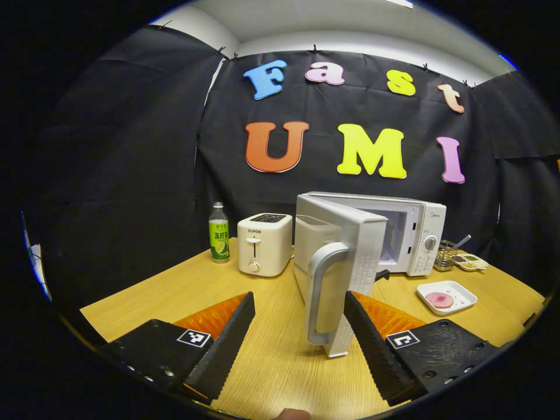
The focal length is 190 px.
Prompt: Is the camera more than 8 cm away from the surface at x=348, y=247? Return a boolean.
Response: true

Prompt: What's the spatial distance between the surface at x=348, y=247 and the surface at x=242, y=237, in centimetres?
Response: 33.7

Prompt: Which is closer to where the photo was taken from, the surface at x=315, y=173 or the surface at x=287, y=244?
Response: surface at x=287, y=244

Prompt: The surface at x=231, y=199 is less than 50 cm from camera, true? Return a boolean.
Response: false

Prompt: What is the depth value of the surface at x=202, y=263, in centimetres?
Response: 52.9

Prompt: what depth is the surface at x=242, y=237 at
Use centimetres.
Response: 45.8

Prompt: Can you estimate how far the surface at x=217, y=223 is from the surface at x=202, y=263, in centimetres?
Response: 16.2

